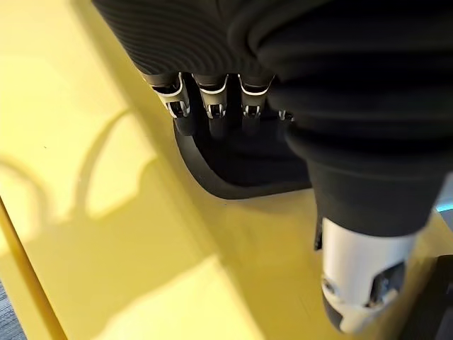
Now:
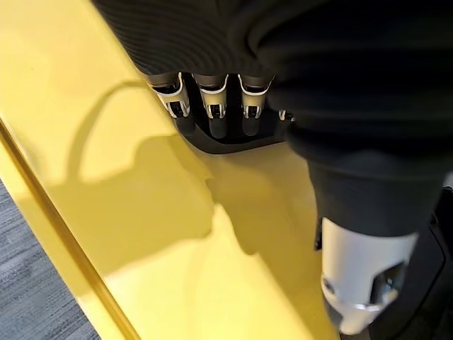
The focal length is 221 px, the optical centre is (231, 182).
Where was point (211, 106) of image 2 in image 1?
on the gripper
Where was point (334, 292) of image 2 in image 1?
on the gripper
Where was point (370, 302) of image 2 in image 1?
on the gripper
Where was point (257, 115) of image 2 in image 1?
on the gripper
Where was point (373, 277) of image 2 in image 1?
on the gripper
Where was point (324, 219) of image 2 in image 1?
on the gripper
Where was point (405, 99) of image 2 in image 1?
on the gripper
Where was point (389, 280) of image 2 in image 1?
on the gripper
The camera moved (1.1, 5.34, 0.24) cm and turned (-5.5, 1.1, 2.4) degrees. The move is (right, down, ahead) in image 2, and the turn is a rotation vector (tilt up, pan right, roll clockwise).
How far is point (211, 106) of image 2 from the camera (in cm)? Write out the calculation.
In image 1: it moves with the camera, so can't triangulate
Depth by eye ≈ 12.6 cm
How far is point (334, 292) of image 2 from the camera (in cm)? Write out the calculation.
In image 1: it moves with the camera, so can't triangulate
Depth by eye ≈ 7.4 cm
